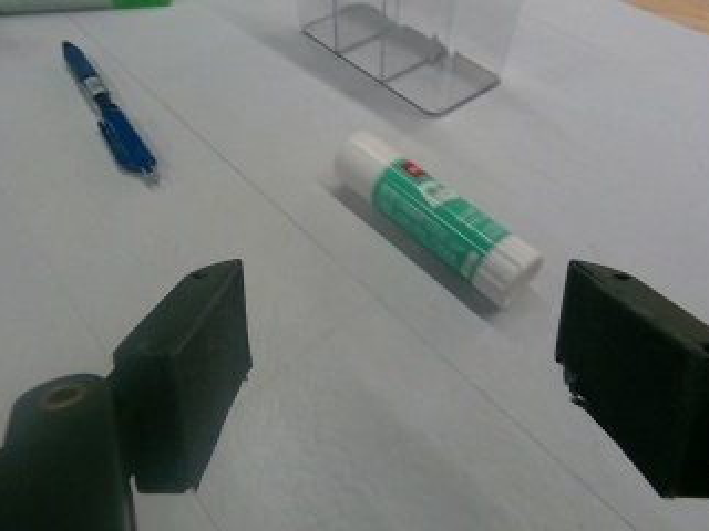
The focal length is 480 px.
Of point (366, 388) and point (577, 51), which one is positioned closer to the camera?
point (366, 388)

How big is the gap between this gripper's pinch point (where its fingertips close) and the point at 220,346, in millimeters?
44

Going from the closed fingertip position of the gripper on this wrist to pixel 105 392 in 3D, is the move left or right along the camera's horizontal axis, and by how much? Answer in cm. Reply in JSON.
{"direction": "left", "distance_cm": 4.4}

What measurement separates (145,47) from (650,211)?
0.306 m

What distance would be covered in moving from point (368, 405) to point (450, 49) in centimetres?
16.9

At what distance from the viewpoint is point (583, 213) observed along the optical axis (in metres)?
0.219

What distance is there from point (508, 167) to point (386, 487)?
0.161 meters

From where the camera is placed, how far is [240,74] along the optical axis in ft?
0.943

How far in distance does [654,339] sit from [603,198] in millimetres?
172

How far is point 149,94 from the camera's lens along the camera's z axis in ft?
0.905

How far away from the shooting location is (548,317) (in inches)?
7.40

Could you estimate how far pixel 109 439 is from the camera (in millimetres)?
57

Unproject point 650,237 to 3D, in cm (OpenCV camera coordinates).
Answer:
(13.1, -1.2, 21.0)

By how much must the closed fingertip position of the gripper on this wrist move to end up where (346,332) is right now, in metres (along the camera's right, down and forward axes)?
(-0.013, 0.019, 0.072)

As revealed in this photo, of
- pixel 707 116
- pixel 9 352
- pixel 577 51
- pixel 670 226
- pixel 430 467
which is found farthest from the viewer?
pixel 577 51

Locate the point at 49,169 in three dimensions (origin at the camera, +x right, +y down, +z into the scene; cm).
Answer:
(-15.2, -4.8, 24.0)

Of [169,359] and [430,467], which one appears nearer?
[169,359]

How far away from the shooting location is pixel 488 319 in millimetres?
187

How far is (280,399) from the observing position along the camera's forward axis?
169mm

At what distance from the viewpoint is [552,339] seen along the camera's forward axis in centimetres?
18.2

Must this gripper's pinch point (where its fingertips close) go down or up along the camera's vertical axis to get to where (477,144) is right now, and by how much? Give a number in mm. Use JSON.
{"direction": "up", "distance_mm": 69}

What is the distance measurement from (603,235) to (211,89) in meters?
0.223

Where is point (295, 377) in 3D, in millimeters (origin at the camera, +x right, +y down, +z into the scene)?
(-21, 40, 175)

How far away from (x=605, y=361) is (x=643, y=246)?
14.9cm

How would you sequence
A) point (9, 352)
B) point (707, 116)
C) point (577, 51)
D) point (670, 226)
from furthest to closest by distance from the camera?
1. point (577, 51)
2. point (707, 116)
3. point (670, 226)
4. point (9, 352)

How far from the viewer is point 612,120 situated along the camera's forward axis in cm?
25.8
